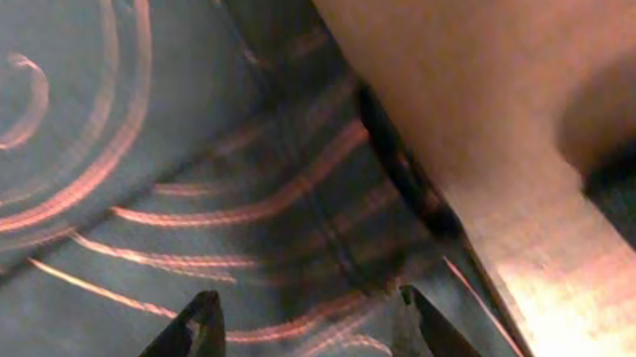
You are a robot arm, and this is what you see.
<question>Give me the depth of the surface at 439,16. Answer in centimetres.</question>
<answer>11.3</answer>
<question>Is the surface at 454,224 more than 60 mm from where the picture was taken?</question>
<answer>Yes</answer>
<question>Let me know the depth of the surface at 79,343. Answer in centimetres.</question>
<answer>14.3</answer>
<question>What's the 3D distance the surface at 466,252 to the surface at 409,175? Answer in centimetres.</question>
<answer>2.2</answer>
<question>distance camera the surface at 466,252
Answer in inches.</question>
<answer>4.8</answer>
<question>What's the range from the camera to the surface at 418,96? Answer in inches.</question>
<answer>4.6</answer>
